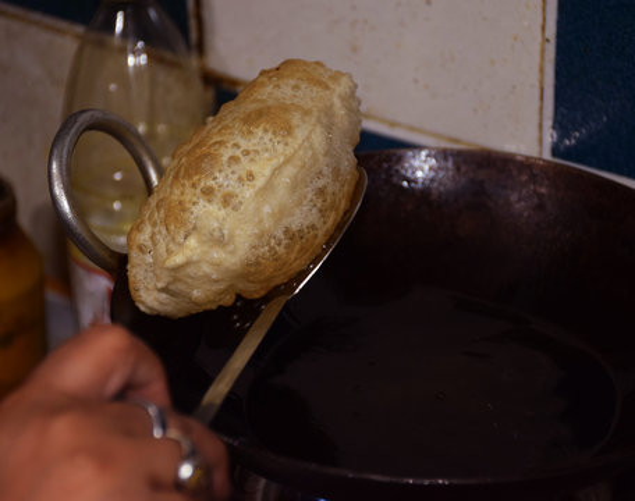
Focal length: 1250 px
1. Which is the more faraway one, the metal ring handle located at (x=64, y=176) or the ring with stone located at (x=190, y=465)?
the metal ring handle
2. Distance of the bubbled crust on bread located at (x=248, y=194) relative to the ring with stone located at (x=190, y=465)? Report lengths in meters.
0.127 m
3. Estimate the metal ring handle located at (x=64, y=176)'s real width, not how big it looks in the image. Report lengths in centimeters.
5.8 cm
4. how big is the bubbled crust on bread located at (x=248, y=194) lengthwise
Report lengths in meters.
0.124 m
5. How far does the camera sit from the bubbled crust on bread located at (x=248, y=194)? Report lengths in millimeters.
487 mm
